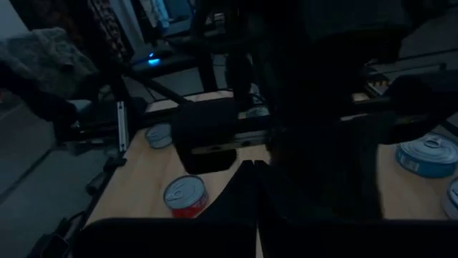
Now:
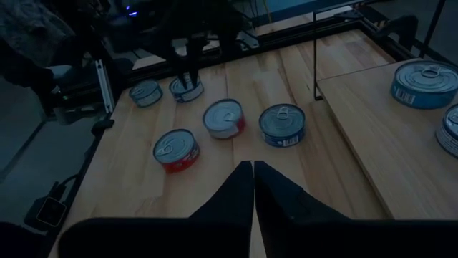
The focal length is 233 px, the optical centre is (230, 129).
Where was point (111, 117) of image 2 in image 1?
[124, 156]
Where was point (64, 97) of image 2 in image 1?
[81, 132]
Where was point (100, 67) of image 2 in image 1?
[121, 107]
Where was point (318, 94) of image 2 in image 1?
hidden
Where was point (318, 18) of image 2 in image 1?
hidden
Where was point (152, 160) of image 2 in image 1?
[161, 203]
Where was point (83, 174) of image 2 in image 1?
[90, 212]
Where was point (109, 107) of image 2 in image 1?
[124, 145]
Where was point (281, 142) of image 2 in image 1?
hidden
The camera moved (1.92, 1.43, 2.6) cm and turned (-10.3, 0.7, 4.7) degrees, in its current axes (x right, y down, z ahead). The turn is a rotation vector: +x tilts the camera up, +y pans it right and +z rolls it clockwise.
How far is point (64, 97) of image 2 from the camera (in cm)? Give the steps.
Match in image 1: (81, 132)
Lens distortion: small
With the camera's turn undone = (81, 132) rotated by (10.3, -0.7, -4.7) degrees = (75, 102)
Shift in x = 75 − 64 = 11 px
Pixels from centre = 75 − 230 = -155 px
Depth = (focal length × move right − pixels from centre × move ahead) ÷ shift = (233 × 1.92 − (-155) × 2.6) ÷ 11 = (447.36 − (-403)) ÷ 11 = 850.36 ÷ 11 = 77.3 cm
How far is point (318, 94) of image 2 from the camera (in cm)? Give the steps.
Match in image 1: hidden, so can't triangulate
Depth by eye ≈ 50.1 cm
